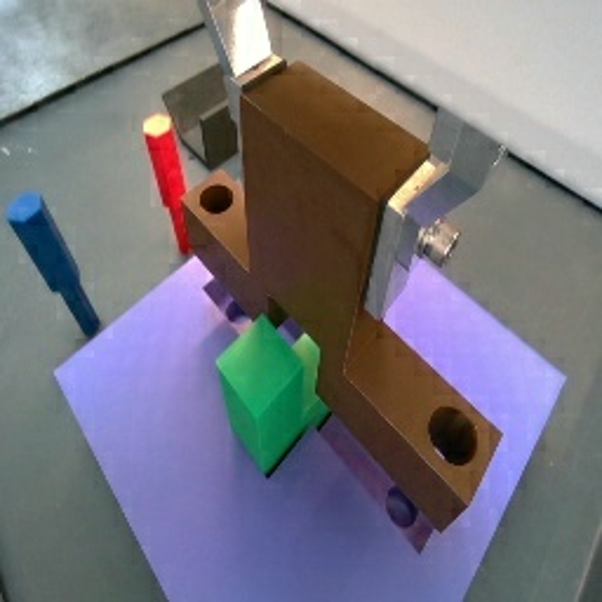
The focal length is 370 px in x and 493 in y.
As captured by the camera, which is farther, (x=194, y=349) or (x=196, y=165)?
(x=196, y=165)

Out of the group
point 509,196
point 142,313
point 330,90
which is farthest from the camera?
point 509,196

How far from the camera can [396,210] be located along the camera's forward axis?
0.107m

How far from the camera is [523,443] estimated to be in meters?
0.210

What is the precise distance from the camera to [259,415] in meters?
0.161

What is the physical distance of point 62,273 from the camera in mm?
261

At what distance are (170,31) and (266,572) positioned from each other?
0.571 metres

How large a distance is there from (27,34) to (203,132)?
0.917 feet

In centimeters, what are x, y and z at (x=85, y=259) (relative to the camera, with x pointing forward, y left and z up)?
(34.7, 19.7, 3.1)

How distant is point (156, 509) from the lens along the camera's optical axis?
192mm

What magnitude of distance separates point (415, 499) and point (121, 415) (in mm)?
166

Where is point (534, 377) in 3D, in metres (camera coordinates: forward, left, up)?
(0.230, -0.152, -0.035)

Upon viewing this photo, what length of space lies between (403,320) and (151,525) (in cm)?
17.8

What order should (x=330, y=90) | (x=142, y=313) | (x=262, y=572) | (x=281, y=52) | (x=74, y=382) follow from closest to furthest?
1. (x=330, y=90)
2. (x=262, y=572)
3. (x=74, y=382)
4. (x=142, y=313)
5. (x=281, y=52)

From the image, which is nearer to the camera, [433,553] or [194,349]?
[433,553]

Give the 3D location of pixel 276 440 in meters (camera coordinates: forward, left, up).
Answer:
(0.191, 0.009, -0.053)

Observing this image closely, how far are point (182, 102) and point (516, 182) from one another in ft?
1.256

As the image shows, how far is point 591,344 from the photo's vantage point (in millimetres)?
305

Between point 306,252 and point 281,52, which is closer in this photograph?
point 306,252

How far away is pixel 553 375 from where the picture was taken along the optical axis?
0.231 meters

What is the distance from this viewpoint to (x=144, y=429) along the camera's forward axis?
21.2cm

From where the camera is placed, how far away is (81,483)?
0.251 meters

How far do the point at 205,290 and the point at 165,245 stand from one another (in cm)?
11.5
